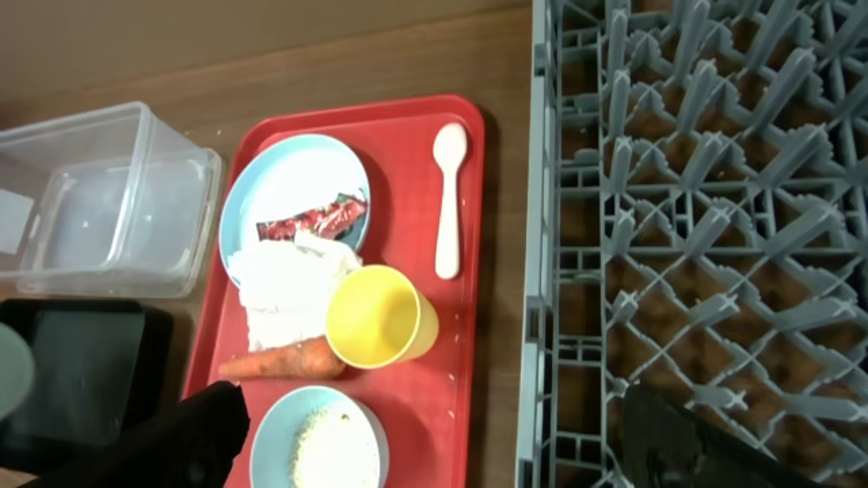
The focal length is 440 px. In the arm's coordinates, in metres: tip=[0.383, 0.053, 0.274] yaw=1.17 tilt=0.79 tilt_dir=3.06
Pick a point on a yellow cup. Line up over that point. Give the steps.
Yellow cup: pixel (381, 324)
Going straight down, the gripper lands at: (522, 391)
Gap right in the image: about -0.129 m
Gap up in the image: about 0.054 m
Image right, in the arm's axes = (cos(yaw), sin(yaw)) = (cos(1.17), sin(1.17)) = (0.390, 0.921)
Image up, in the arm's axes = (-sin(yaw), cos(yaw)) = (-0.921, 0.390)
Move = gap right * image right + gap up * image up = -0.129 * (0.390, 0.921) + 0.054 * (-0.921, 0.390) = (-0.100, -0.098) m
New position = tip + move = (0.383, 0.053) + (-0.100, -0.098) = (0.283, -0.045) m
Distance to move = sqrt((-0.100)^2 + (-0.098)^2) = 0.140 m
Lined up before the move (within 0.02 m)? 0.140 >= 0.02, so no
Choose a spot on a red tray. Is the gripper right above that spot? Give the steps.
Red tray: pixel (414, 392)
Going straight down, the gripper lands at: (522, 391)
Gap right in the image: about -0.103 m
Gap up in the image: about -0.003 m
Image right, in the arm's axes = (cos(yaw), sin(yaw)) = (cos(1.17), sin(1.17)) = (0.390, 0.921)
Image up, in the arm's axes = (-sin(yaw), cos(yaw)) = (-0.921, 0.390)
Move = gap right * image right + gap up * image up = -0.103 * (0.390, 0.921) + (-0.003) * (-0.921, 0.390) = (-0.037, -0.096) m
New position = tip + move = (0.383, 0.053) + (-0.037, -0.096) = (0.346, -0.043) m
Distance to move = sqrt((-0.037)^2 + (-0.096)^2) = 0.103 m
Lined up (within 0.02 m)? 0.103 >= 0.02, so no
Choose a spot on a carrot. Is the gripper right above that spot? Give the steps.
Carrot: pixel (305, 359)
Going straight down, the gripper lands at: (522, 391)
Gap right in the image: about -0.192 m
Gap up in the image: about 0.023 m
Image right, in the arm's axes = (cos(yaw), sin(yaw)) = (cos(1.17), sin(1.17)) = (0.390, 0.921)
Image up, in the arm's axes = (-sin(yaw), cos(yaw)) = (-0.921, 0.390)
Move = gap right * image right + gap up * image up = -0.192 * (0.390, 0.921) + 0.023 * (-0.921, 0.390) = (-0.096, -0.168) m
New position = tip + move = (0.383, 0.053) + (-0.096, -0.168) = (0.287, -0.115) m
Distance to move = sqrt((-0.096)^2 + (-0.168)^2) = 0.193 m
Lined up (within 0.02 m)? 0.193 >= 0.02, so no
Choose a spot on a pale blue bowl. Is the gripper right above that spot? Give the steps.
Pale blue bowl: pixel (288, 414)
Going straight down, the gripper lands at: (522, 391)
Gap right in the image: about -0.212 m
Gap up in the image: about -0.023 m
Image right, in the arm's axes = (cos(yaw), sin(yaw)) = (cos(1.17), sin(1.17)) = (0.390, 0.921)
Image up, in the arm's axes = (-sin(yaw), cos(yaw)) = (-0.921, 0.390)
Move = gap right * image right + gap up * image up = -0.212 * (0.390, 0.921) + (-0.023) * (-0.921, 0.390) = (-0.061, -0.204) m
New position = tip + move = (0.383, 0.053) + (-0.061, -0.204) = (0.322, -0.151) m
Distance to move = sqrt((-0.061)^2 + (-0.204)^2) = 0.213 m
Lined up (within 0.02 m)? 0.213 >= 0.02, so no
